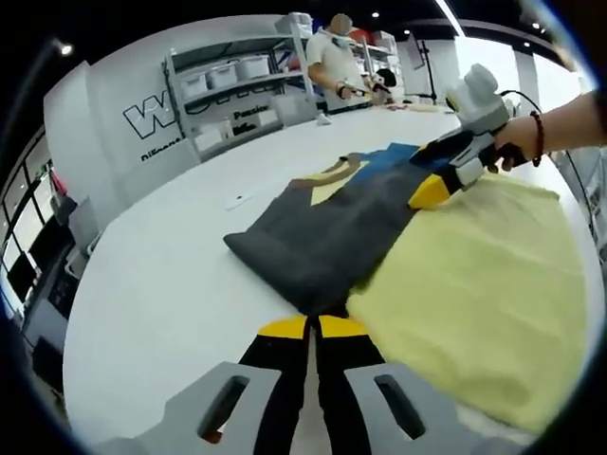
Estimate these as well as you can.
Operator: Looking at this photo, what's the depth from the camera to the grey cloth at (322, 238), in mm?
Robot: 188 millimeters
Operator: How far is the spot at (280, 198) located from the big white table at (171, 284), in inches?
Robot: 7.3 inches
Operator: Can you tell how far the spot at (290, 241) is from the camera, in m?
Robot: 0.195 meters
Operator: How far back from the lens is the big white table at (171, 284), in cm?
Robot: 18.6 centimeters
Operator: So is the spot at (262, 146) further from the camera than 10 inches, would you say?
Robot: yep
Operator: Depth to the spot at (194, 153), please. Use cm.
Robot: 81.9 centimeters
